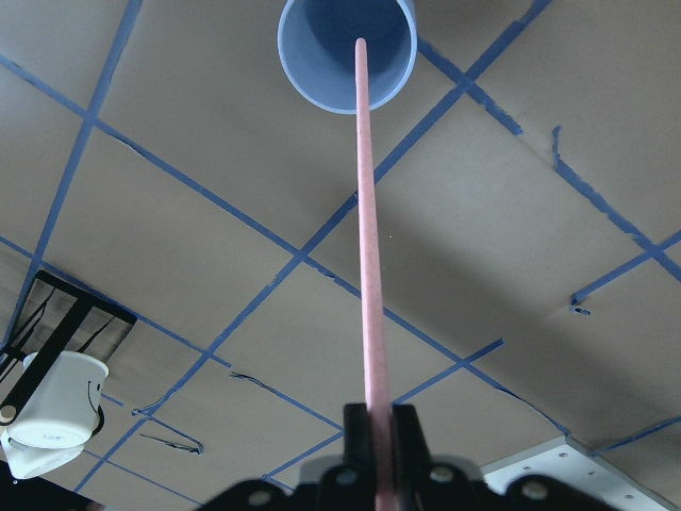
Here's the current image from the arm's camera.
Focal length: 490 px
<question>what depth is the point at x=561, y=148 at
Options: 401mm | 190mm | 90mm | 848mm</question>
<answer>401mm</answer>
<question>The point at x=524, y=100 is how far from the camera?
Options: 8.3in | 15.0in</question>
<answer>15.0in</answer>
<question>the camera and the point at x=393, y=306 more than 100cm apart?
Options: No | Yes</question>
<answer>No</answer>
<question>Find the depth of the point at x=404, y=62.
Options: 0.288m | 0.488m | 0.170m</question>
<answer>0.288m</answer>
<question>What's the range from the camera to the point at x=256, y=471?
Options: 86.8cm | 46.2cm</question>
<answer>86.8cm</answer>
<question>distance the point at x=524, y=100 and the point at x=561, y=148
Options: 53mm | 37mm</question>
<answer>53mm</answer>
